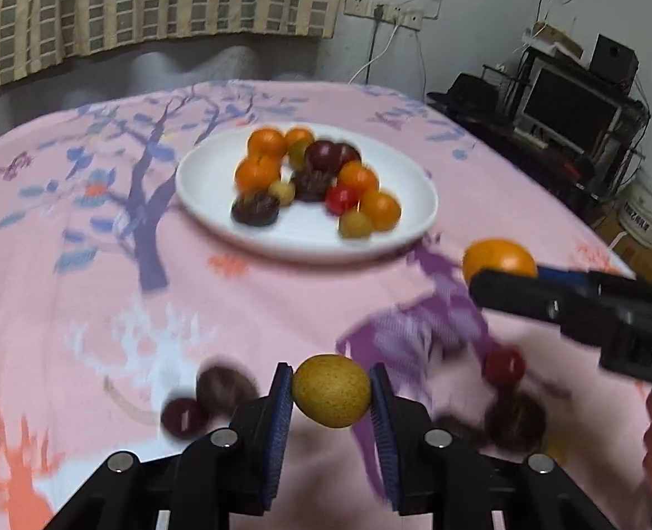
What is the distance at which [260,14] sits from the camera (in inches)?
28.76

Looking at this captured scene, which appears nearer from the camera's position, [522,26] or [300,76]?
[300,76]

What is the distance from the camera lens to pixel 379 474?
0.161 m

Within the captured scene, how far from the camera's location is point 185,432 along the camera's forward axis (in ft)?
0.481

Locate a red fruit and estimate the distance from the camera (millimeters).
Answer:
[503,365], 201 millimeters

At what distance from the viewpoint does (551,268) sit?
152mm

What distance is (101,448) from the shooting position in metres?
0.138

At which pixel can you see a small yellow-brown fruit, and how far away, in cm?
[332, 390], 10.3 cm

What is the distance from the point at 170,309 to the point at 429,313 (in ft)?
0.617

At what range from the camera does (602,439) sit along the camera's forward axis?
0.577 feet

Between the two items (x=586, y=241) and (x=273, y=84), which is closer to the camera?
(x=586, y=241)

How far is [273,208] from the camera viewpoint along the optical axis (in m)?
0.279

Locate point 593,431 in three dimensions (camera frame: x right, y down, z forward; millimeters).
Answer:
(209, 124, 182)

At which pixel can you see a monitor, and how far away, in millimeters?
[570, 106], 1083 millimeters

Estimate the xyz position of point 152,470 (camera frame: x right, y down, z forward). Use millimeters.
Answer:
(-42, 49, 64)

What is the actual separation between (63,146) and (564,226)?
28.15 inches

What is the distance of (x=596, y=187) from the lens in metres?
0.862

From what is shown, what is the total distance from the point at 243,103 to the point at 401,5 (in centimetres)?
95.1

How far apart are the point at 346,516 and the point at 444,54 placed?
5.058 feet

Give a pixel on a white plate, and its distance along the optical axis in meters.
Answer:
(407, 184), 0.369 meters

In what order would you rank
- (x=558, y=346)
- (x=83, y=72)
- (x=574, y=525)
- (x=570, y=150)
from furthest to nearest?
1. (x=570, y=150)
2. (x=83, y=72)
3. (x=558, y=346)
4. (x=574, y=525)
